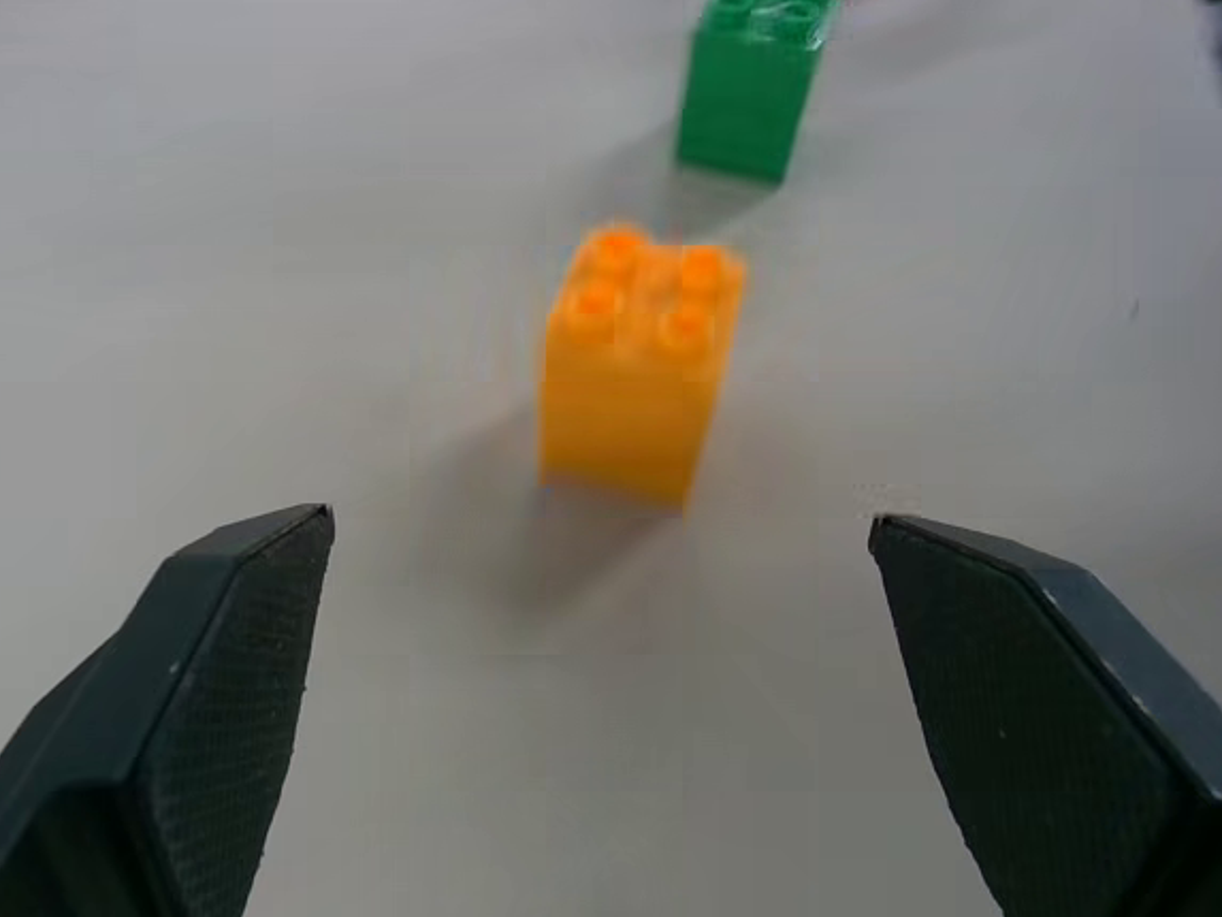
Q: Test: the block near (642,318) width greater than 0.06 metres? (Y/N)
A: N
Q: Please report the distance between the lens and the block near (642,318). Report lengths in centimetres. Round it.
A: 15 centimetres
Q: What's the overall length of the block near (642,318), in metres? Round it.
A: 0.05 metres
